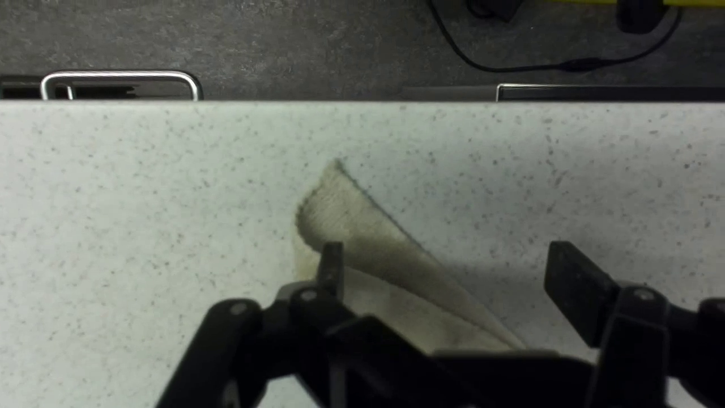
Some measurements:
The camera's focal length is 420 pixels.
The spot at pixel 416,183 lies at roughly 18 centimeters from the camera.
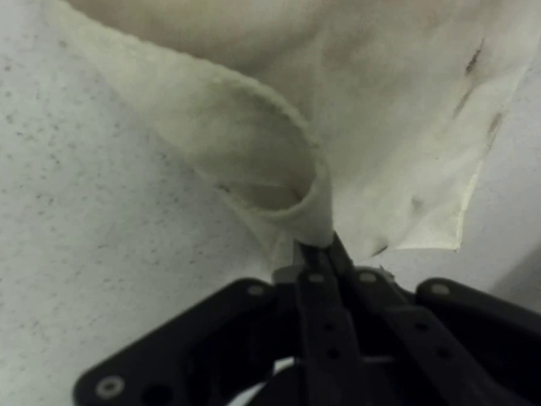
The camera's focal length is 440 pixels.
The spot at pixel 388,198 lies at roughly 29 centimeters from the camera.
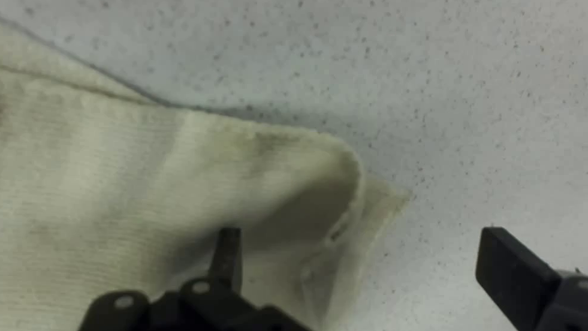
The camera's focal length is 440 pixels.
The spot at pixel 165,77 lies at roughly 14 centimeters from the camera.
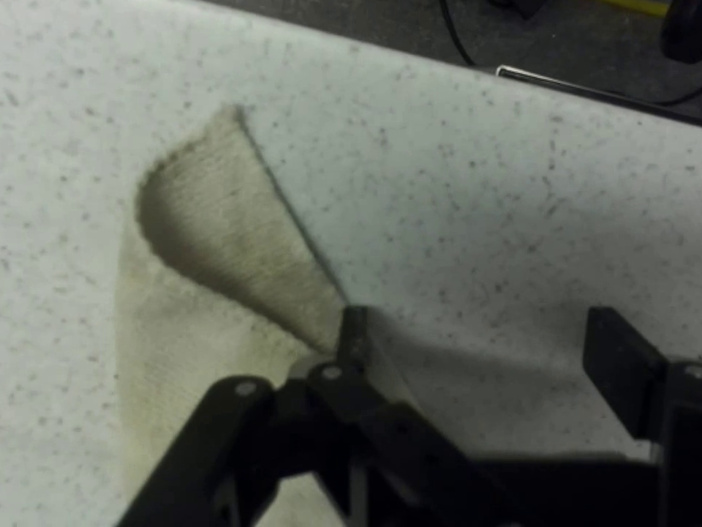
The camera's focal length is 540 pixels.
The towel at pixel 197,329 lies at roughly 16 centimeters from the camera.
